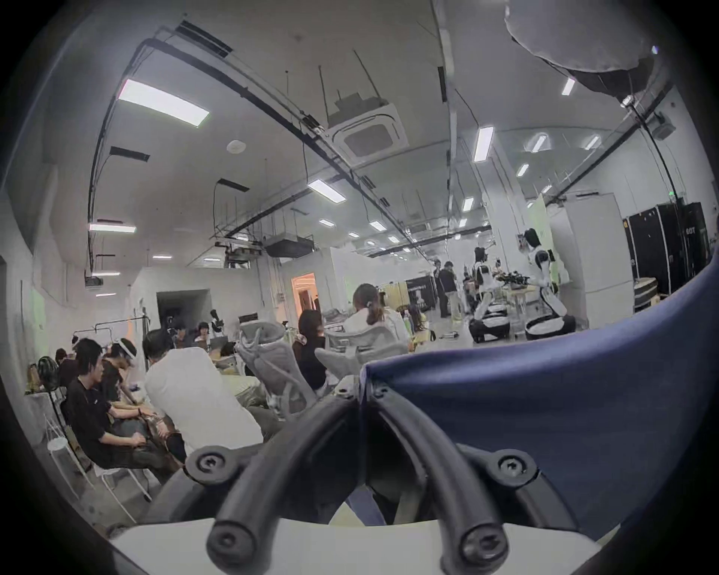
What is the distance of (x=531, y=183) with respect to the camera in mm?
4842

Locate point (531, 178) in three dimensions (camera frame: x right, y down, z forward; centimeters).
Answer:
(554.6, -355.5, 478.8)

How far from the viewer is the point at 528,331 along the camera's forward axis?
216.7 centimetres

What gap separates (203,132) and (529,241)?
6.177 m

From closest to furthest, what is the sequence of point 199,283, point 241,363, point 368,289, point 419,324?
point 368,289
point 419,324
point 241,363
point 199,283

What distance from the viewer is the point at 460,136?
4.605 m

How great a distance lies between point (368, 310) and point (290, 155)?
5.108m

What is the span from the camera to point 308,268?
7.440 meters

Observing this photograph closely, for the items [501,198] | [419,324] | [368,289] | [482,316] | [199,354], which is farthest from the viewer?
[501,198]

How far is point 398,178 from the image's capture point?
21.402 feet

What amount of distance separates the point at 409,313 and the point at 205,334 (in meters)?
3.495

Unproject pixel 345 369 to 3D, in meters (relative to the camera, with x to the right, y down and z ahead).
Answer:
(-0.080, 0.438, 1.088)

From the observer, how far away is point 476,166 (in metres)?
4.725

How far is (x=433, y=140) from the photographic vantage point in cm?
485.4

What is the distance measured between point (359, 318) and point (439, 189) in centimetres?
723.1

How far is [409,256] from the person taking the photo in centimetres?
778.9

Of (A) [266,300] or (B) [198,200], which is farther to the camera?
(A) [266,300]

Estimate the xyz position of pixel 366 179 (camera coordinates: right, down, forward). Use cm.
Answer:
(20.2, -361.9, 652.3)

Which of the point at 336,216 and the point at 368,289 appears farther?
the point at 336,216

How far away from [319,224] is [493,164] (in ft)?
20.448

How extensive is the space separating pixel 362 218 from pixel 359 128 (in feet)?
18.244

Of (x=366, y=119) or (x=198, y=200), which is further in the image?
(x=198, y=200)

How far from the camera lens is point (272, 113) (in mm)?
1925
